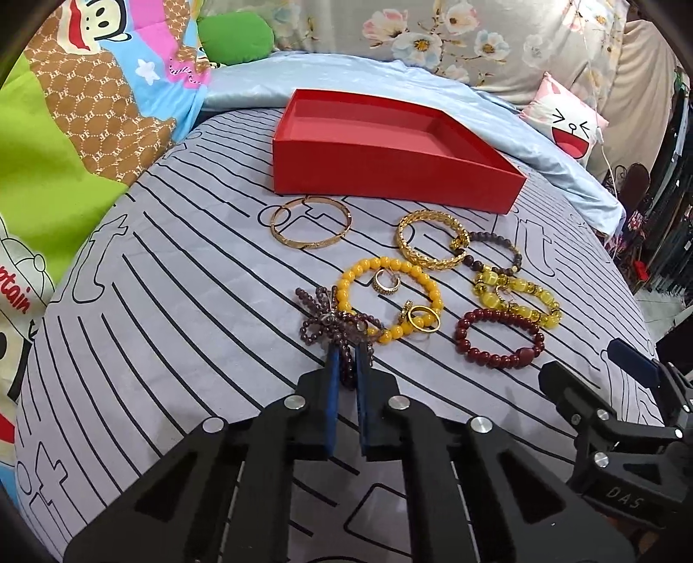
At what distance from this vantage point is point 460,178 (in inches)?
8.28

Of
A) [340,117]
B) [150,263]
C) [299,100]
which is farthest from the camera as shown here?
[340,117]

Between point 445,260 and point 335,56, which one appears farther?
point 335,56

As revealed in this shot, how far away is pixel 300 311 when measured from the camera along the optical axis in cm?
14.8

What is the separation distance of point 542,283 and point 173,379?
0.932ft

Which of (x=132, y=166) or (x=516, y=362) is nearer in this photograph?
(x=516, y=362)

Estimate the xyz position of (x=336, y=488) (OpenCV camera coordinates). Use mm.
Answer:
(-5, 91, 91)

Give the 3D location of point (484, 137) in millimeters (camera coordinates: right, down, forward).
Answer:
(264, -277, 409)

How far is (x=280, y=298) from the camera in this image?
0.151 metres

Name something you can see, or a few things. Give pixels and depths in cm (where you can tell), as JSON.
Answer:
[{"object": "open red cardboard box", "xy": [390, 173], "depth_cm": 20.5}, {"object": "purple bead bracelet", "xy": [328, 322]}, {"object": "bed", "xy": [173, 303], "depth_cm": 13.5}]

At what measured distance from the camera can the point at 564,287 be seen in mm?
197

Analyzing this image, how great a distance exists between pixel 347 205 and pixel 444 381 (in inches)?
6.06

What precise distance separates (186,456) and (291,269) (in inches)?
5.02

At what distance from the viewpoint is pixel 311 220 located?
0.197 meters

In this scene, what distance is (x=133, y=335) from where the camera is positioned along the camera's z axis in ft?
0.382

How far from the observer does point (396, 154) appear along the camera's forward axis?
0.191m

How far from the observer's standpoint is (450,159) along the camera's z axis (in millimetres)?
194

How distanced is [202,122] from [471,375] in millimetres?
511
